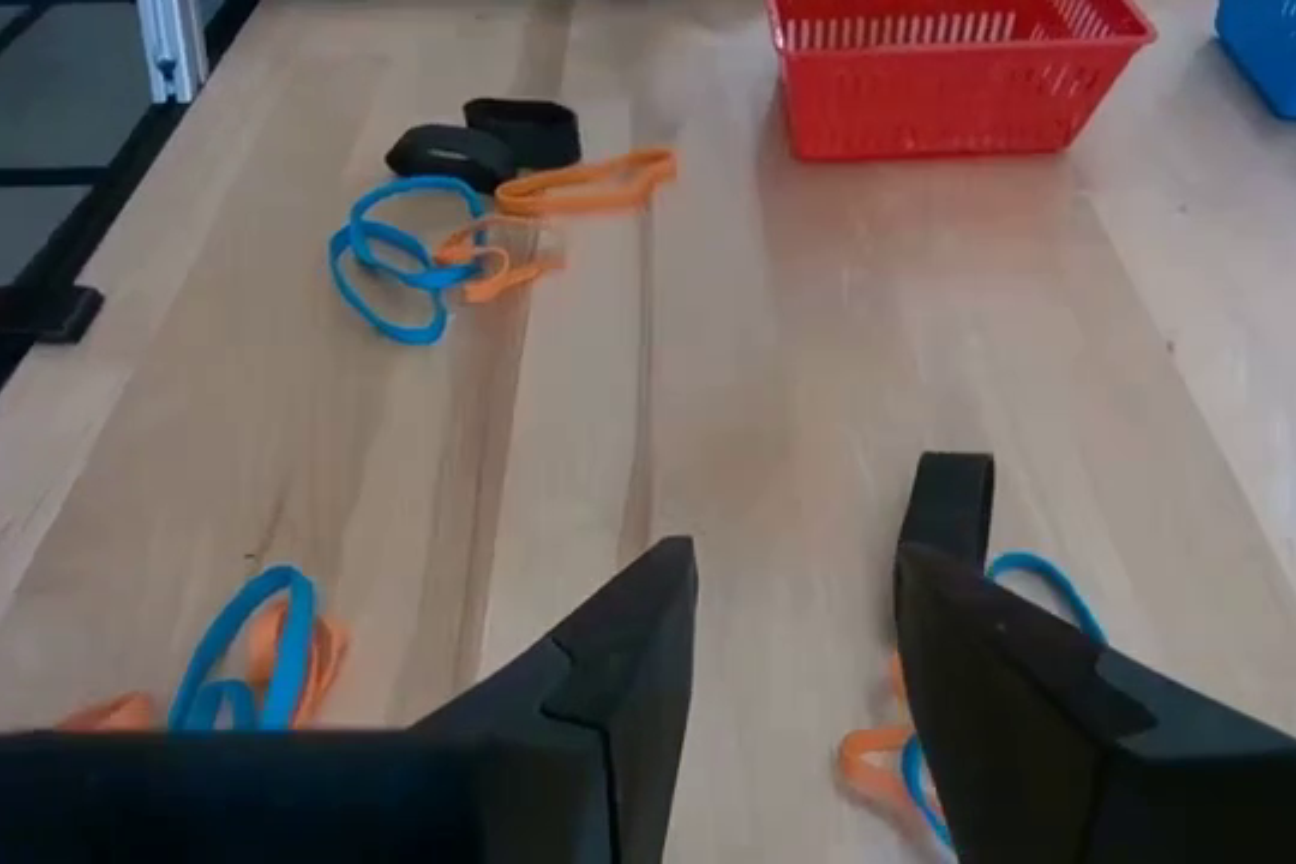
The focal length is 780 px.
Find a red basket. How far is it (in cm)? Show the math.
Pixel: (920, 75)
Endpoints: (786, 79), (1114, 79)
Size in the image = 1114 - 786 = 328 px
True size ≈ 13.7 cm
Depth = focal length × true size / size in the image = 780 × 13.7 / 328 = 32.6 cm
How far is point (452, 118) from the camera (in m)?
0.376
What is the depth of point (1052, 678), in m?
0.068
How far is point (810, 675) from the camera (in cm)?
21.2
